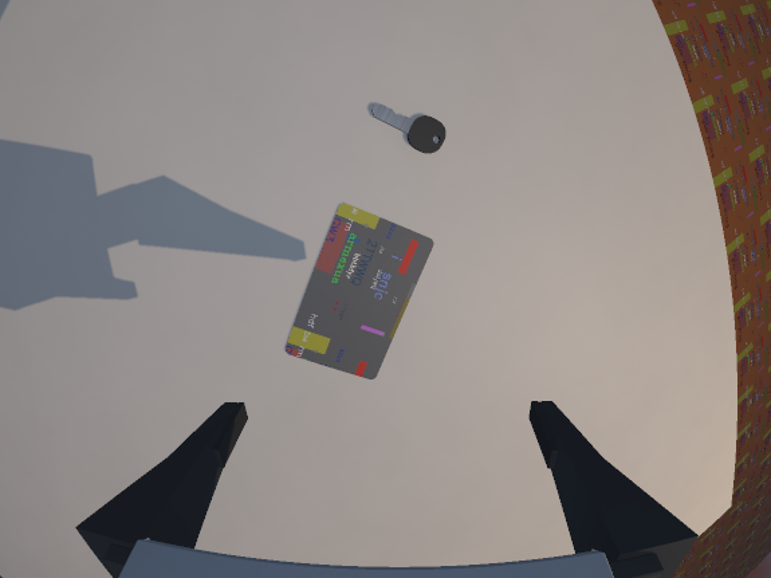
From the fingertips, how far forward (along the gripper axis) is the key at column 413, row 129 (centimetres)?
10.1 centimetres

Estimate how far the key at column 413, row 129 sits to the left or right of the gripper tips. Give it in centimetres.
1.1 centimetres to the right

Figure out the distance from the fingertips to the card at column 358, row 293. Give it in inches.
3.6 inches

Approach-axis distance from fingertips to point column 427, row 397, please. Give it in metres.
0.092 metres

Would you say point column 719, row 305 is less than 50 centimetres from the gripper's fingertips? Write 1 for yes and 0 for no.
1

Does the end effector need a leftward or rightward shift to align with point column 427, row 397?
right

